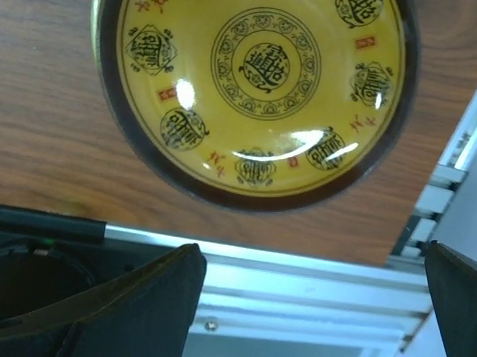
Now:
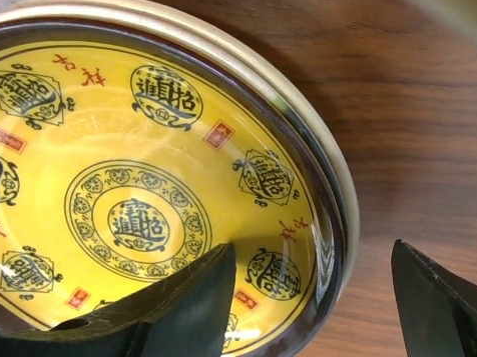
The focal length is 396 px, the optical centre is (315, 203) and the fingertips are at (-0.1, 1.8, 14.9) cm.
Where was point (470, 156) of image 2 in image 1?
[427, 92]
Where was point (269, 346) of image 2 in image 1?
[292, 198]
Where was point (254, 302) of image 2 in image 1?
[296, 163]
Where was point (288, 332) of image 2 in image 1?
[313, 192]
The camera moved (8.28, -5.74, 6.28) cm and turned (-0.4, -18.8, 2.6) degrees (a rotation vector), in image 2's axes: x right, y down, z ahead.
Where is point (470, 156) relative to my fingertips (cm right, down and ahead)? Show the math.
Match in image 1: (427, 92)
Lens distortion: small
With the camera's turn undone = (427, 92) rotated by (0.4, 18.8, -2.6) degrees = (582, 61)
Disparity in x = 582 − 470 = 112 px
Pixels from centre = 582 − 315 = 267 px
Depth = (focal length × move right − pixels from centre × move ahead) ÷ disparity = (396 × 8.28 − 267 × 6.28) ÷ 112 = (3278.88 − 1676.76) ÷ 112 = 1602.12 ÷ 112 = 14.3 cm
Right of the camera = (x − centre x) × depth ÷ focal length = (470 − 315) × 14.3 ÷ 396 = 5.6 cm
Down from the camera = (y − centre y) × depth ÷ focal length = (156 − 203) × 14.3 ÷ 396 = -1.7 cm
Offset = (right, down, depth) − fingertips = (5.6, -1.7, 14.3) − (-0.1, 1.8, 14.9) = (5.7, -3.5, -0.6) cm
Would the fingertips close on that exact spot? no
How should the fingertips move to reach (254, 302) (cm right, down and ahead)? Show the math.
Match in image 1: (296, 163)
Lens distortion: small
With the camera's turn undone = (296, 163) rotated by (0.4, 18.8, -2.6) degrees = (427, 156)
Disparity in x = 427 − 254 = 173 px
Pixels from centre = 427 − 315 = 112 px
Depth = (focal length × move right − pixels from centre × move ahead) ÷ disparity = (396 × 8.28 − 112 × 6.28) ÷ 173 = (3278.88 − 703.36) ÷ 173 = 2575.52 ÷ 173 = 14.9 cm
Right of the camera = (x − centre x) × depth ÷ focal length = (254 − 315) × 14.9 ÷ 396 = -2.3 cm
Down from the camera = (y − centre y) × depth ÷ focal length = (302 − 203) × 14.9 ÷ 396 = 3.7 cm
Offset = (right, down, depth) − fingertips = (-2.3, 3.7, 14.9) − (-0.1, 1.8, 14.9) = (-2.2, 1.9, 0.0) cm
Would the fingertips close on that exact spot? maybe
